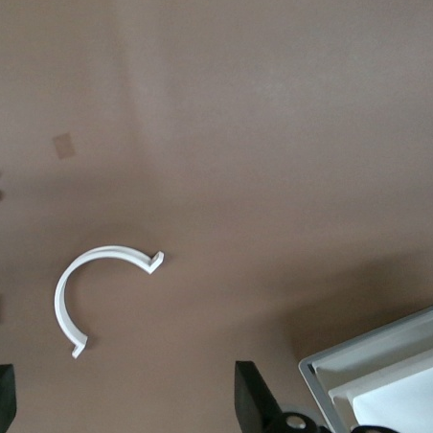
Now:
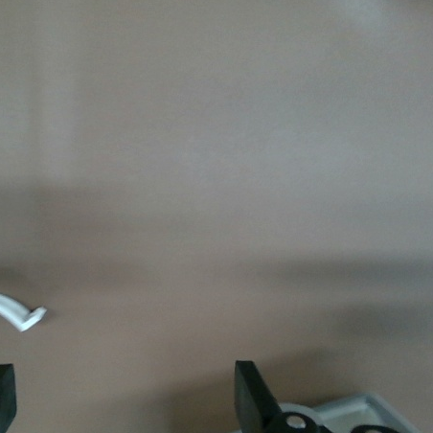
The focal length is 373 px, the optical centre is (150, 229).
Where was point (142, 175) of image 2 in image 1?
[232, 115]
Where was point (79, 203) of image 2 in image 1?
[179, 153]
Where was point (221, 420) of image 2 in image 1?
[337, 329]
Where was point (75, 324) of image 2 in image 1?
[192, 262]
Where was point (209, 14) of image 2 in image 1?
out of view
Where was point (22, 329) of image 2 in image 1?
[149, 272]
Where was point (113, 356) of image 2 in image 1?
[230, 285]
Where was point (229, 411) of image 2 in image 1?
[344, 321]
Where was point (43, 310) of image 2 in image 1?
[163, 254]
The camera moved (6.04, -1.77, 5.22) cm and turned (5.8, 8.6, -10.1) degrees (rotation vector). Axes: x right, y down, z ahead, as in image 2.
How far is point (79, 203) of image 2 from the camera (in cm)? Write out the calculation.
In image 1: (179, 153)
Lens distortion: small
Corrected for the turn = (179, 153) rotated by (-5.8, -8.6, 10.1) degrees = (133, 193)
Parallax in x = 133 - 79 = 54 px
Pixels from centre = 133 - 150 = -17 px
Depth = (focal length · move right - pixels from centre · move ahead) / parallax = (373 · 6.04 - (-17) · 5.22) / 54 = (2252.92 - (-88.74)) / 54 = 2341.66 / 54 = 43.4 cm
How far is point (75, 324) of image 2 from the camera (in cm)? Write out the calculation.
In image 1: (192, 262)
Lens distortion: small
Corrected for the turn = (192, 262) rotated by (-5.8, -8.6, 10.1) degrees = (126, 302)
Parallax in x = 126 - 75 = 51 px
Pixels from centre = 126 - 150 = -24 px
Depth = (focal length · move right - pixels from centre · move ahead) / parallax = (373 · 6.04 - (-24) · 5.22) / 51 = (2252.92 - (-125.28)) / 51 = 2378.2 / 51 = 46.6 cm
